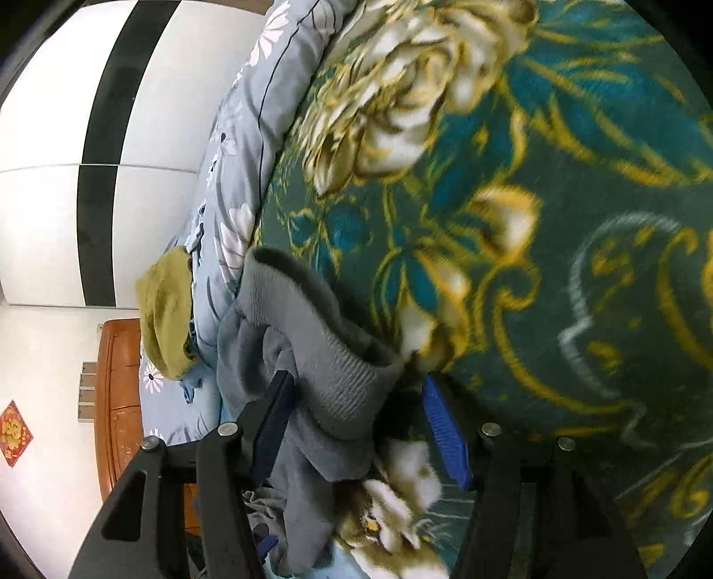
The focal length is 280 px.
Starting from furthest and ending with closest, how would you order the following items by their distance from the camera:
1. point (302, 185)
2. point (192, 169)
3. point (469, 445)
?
point (192, 169) → point (302, 185) → point (469, 445)

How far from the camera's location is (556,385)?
0.074 meters

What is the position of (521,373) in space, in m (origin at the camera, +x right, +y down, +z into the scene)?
(0.061, 0.025, 0.086)

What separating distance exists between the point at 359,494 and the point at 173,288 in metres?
0.575

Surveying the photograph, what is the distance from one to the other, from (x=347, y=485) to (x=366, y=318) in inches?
4.91

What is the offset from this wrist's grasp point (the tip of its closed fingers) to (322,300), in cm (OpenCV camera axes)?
(-1.8, -3.9, 0.5)

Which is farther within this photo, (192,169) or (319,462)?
(192,169)

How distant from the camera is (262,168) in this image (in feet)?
0.931

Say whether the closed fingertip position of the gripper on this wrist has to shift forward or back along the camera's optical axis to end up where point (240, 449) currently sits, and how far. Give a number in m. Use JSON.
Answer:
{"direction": "back", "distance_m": 0.059}

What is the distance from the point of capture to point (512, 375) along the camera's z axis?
0.089 metres

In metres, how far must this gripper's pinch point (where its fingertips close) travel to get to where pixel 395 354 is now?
0.022

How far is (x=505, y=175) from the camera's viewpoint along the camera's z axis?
89 millimetres

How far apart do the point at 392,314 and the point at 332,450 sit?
7.6 centimetres

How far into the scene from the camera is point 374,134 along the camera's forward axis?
15.1 centimetres

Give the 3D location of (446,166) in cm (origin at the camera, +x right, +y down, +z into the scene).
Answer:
(4.3, -6.6, 11.2)

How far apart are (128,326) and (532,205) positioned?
1.941 m

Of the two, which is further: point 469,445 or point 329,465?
point 329,465

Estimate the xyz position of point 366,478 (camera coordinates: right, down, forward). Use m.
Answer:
(0.007, 0.114, 0.156)

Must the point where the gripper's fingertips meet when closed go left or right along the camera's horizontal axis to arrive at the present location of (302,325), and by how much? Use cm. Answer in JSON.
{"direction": "left", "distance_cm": 2.6}

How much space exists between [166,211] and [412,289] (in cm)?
173.8

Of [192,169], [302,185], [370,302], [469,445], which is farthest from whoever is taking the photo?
[192,169]

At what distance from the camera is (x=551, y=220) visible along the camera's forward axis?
0.249 ft

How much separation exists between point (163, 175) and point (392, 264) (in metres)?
1.666

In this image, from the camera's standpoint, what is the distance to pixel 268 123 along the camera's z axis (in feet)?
0.824

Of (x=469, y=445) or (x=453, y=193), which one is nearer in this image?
(x=469, y=445)

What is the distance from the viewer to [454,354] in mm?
111

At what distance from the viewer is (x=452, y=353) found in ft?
0.369
